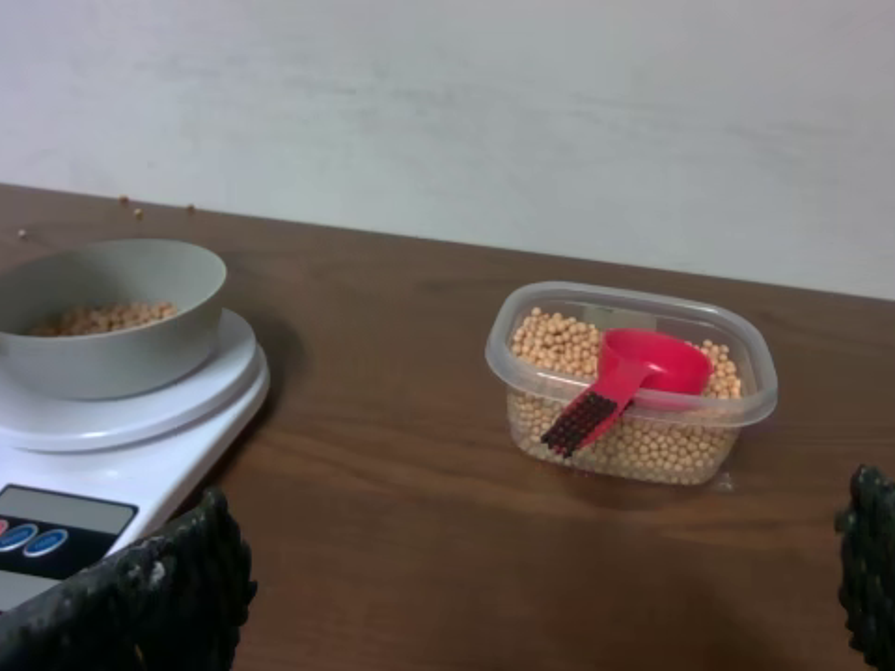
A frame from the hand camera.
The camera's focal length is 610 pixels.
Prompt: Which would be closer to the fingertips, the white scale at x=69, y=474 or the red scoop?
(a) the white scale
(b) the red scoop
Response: (b)

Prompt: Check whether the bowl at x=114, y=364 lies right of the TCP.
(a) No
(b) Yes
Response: (a)

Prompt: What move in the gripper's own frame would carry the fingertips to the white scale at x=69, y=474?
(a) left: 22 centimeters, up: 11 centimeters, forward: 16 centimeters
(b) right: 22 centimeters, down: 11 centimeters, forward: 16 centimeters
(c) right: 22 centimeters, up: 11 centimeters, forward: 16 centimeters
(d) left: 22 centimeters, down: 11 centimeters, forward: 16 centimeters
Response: (d)

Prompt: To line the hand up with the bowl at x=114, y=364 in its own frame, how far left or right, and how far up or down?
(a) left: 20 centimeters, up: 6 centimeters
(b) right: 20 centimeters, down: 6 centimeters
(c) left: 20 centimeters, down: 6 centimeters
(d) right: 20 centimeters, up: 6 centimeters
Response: (c)

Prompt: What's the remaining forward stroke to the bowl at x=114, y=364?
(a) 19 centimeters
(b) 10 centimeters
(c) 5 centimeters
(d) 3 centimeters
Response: (a)

